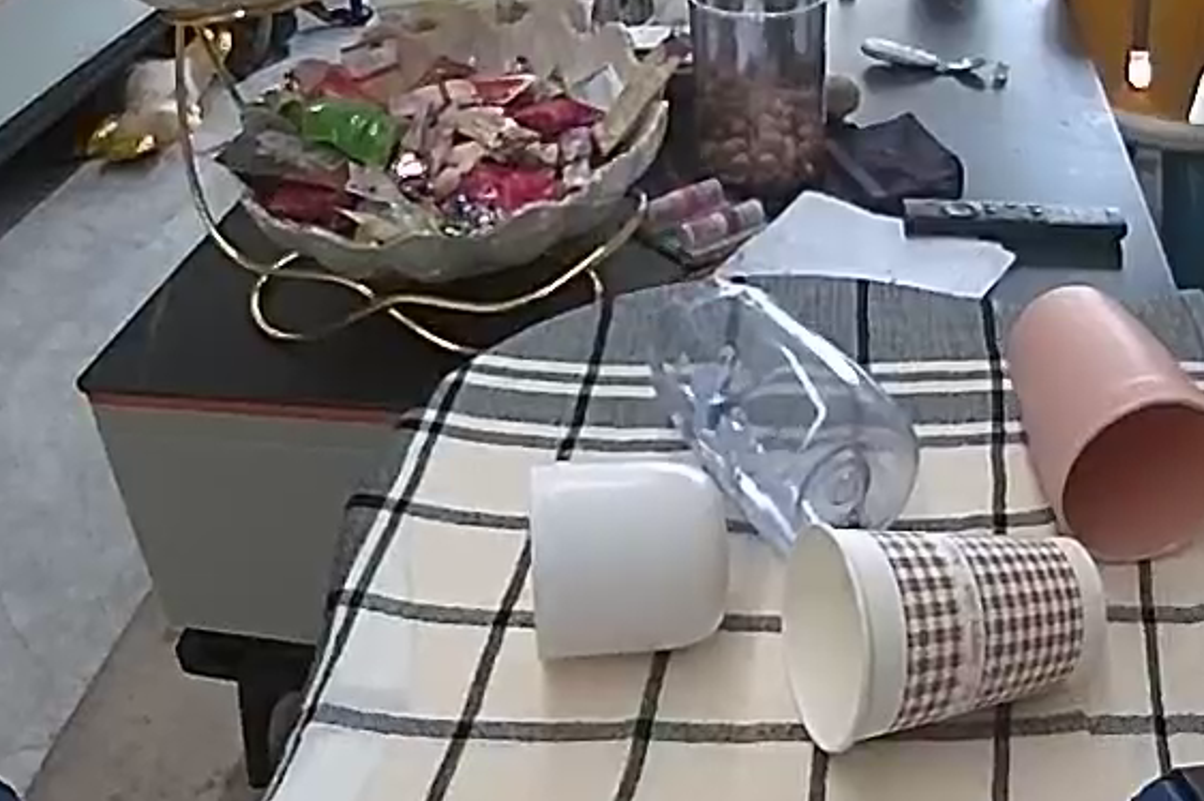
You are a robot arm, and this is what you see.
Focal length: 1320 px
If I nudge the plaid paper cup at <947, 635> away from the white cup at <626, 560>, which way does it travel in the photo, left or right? Right
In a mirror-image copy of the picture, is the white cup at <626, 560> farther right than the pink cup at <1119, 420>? Yes
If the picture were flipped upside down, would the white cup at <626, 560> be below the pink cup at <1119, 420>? No
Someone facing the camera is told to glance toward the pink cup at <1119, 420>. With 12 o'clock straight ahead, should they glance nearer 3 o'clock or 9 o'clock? 9 o'clock
